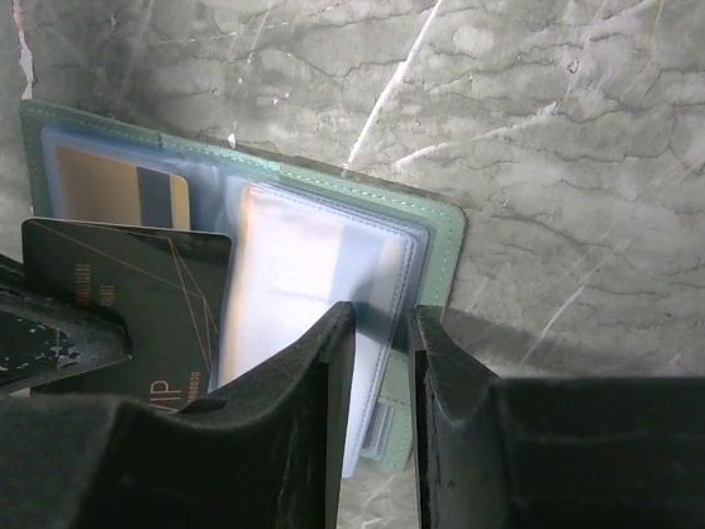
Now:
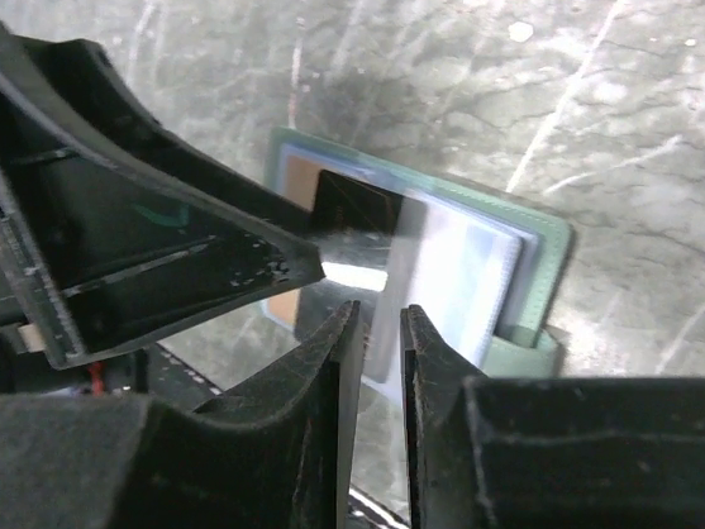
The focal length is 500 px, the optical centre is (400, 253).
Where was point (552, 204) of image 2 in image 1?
[404, 179]
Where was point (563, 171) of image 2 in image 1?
[418, 139]
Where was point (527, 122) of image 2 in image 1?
[369, 70]
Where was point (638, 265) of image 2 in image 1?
[505, 252]
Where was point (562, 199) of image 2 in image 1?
[417, 173]
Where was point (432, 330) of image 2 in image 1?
on the gripper
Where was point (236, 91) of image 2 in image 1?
out of view
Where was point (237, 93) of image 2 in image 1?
out of view
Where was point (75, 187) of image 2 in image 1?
out of view
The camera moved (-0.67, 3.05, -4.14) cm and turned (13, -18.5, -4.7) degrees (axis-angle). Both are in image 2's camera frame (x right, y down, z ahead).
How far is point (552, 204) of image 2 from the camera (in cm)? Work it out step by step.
In image 1: (404, 179)
Lens distortion: small
With the camera's turn undone = (404, 179) rotated by (-13, 18.5, 4.7) degrees = (573, 301)
Shift in y = 301 - 204 = 97 px
Pixels from centre = 301 - 253 = 48 px
Depth = (focal length × move down - pixels from centre × move ahead) / shift = (500 × 3.05 - 48 × (-4.14)) / 97 = (1525 - (-198.72)) / 97 = 1723.72 / 97 = 17.8 cm
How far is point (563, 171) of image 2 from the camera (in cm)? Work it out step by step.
In image 1: (418, 139)
Lens distortion: small
With the camera's turn undone = (418, 139) rotated by (-13, 18.5, 4.7) degrees = (591, 260)
Shift in y = 260 - 171 = 89 px
Pixels from centre = 260 - 253 = 7 px
Depth = (focal length × move down - pixels from centre × move ahead) / shift = (500 × 3.05 - 7 × (-4.14)) / 89 = (1525 - (-28.98)) / 89 = 1553.98 / 89 = 17.5 cm
